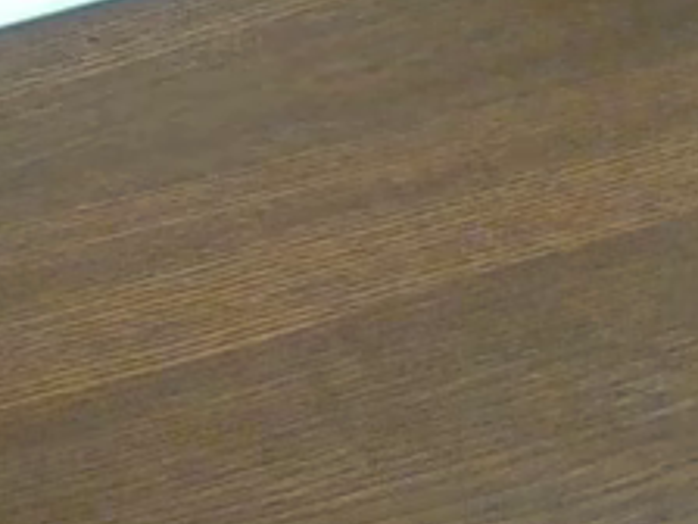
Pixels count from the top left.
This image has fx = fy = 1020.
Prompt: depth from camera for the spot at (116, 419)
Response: It's about 33.9 centimeters away.

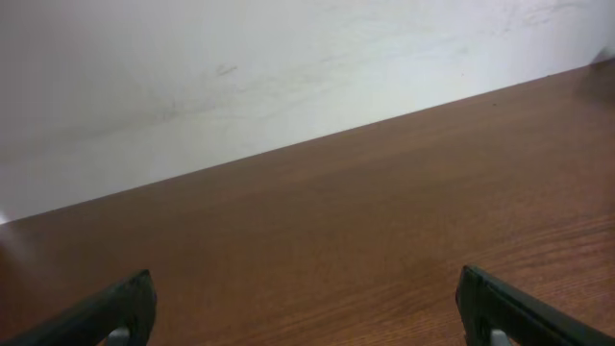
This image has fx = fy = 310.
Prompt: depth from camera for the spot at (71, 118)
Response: It's about 54.8 centimeters away.

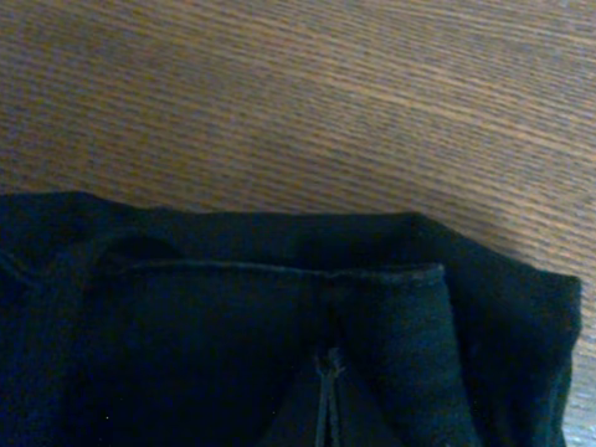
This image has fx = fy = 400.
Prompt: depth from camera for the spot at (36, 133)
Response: It's about 12.6 centimeters away.

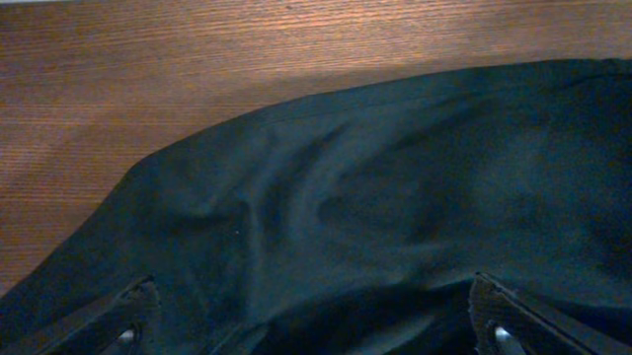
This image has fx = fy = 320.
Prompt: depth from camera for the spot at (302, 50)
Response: It's about 22.1 centimeters away.

